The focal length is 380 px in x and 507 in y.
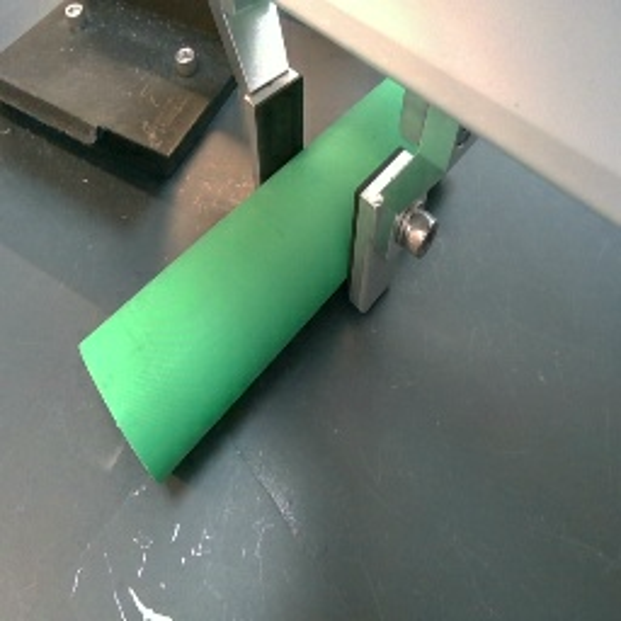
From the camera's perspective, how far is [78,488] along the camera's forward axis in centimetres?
11.7

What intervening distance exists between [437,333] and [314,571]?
0.074 meters

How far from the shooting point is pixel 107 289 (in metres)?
0.147

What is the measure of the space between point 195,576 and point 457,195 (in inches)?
5.85

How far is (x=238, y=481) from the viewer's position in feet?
0.387

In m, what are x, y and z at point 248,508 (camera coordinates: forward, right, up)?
(0.115, -0.017, -0.045)

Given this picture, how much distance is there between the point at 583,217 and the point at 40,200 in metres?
0.237

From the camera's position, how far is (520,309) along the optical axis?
0.142 m

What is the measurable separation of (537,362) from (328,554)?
8.8 centimetres

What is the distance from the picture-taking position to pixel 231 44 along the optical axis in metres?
0.129

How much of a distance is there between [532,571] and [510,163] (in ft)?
0.425

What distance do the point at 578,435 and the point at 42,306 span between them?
0.637 ft

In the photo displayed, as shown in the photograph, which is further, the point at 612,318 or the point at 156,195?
the point at 156,195

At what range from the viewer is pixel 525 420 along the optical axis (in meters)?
0.125

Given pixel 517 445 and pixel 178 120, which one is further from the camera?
pixel 178 120

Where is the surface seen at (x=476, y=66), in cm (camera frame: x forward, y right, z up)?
(6.3, 2.9, 3.1)

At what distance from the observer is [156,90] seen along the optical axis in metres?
0.186

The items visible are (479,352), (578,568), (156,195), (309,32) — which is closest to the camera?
(578,568)

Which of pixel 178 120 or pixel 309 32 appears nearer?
pixel 178 120

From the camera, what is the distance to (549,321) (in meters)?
0.140

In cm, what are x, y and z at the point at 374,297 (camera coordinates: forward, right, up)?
(13.9, 2.6, 0.4)

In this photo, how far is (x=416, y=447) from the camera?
0.399ft

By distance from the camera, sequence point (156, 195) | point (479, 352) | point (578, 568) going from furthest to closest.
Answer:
point (156, 195) > point (479, 352) > point (578, 568)
